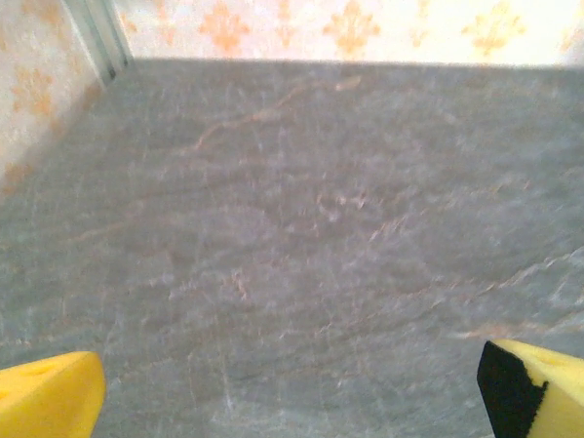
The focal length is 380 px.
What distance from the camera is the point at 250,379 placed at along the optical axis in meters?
0.211

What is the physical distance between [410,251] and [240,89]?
0.853ft

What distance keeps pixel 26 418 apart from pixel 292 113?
340 mm

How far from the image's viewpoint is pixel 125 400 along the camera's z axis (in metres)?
0.208

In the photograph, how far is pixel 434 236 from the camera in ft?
0.876

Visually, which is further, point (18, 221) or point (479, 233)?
point (18, 221)

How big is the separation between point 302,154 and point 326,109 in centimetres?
7.1

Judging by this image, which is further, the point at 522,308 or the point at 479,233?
the point at 479,233

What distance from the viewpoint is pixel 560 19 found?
0.369 meters

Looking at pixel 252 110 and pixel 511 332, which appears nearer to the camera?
pixel 511 332

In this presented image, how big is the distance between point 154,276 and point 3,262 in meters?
0.121

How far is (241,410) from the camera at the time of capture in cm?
20.1

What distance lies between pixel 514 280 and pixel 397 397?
0.356 ft

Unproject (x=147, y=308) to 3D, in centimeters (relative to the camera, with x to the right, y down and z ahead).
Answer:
(-9.3, 5.8, 24.5)

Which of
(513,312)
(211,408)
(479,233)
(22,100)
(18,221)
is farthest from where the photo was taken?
(22,100)

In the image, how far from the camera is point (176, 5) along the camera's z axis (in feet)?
1.384

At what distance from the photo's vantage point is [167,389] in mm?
211

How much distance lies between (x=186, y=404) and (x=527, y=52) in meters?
0.447

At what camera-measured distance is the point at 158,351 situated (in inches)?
8.87

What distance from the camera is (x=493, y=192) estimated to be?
29.0 centimetres

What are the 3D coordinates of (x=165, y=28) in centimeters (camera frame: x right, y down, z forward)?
(-14.9, -22.3, 44.4)

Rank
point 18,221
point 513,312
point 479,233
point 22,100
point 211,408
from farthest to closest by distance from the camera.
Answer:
1. point 22,100
2. point 18,221
3. point 479,233
4. point 513,312
5. point 211,408

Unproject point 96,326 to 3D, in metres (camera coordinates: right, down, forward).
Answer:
(-0.124, 0.068, 0.239)
